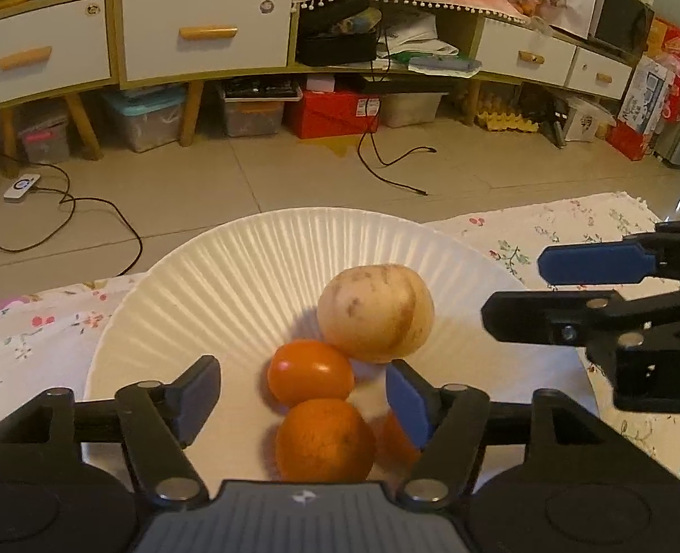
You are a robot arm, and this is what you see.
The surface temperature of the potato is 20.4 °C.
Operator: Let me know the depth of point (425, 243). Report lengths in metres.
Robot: 0.23 m
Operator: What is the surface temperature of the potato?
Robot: 20.4 °C
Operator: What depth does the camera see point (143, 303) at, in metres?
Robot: 0.16 m
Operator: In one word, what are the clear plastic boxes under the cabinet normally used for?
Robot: Storage
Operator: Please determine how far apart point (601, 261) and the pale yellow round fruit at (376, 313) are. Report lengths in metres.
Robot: 0.10 m
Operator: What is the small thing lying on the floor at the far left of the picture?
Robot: It is a small white device with a dark round mark on it, lying near a black cable.
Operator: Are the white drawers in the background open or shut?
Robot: Shut
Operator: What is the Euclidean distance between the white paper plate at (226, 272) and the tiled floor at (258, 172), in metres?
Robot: 0.76 m
